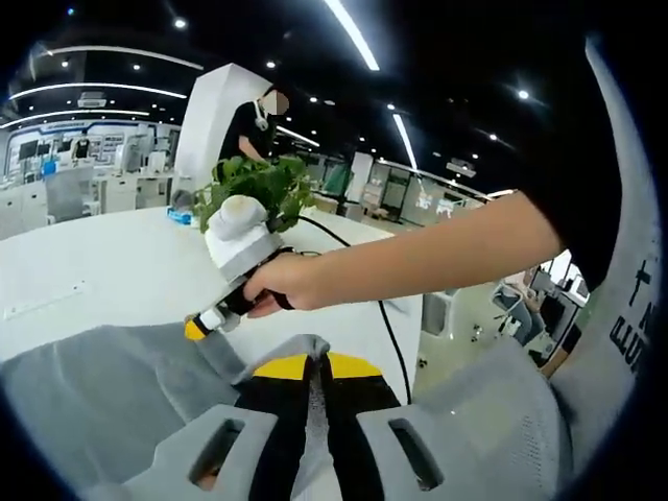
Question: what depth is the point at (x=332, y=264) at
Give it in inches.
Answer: 7.5 inches.

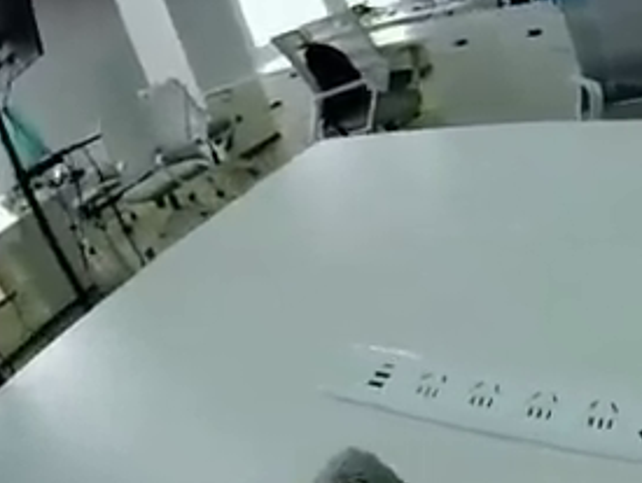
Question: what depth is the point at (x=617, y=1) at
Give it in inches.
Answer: 64.3 inches.

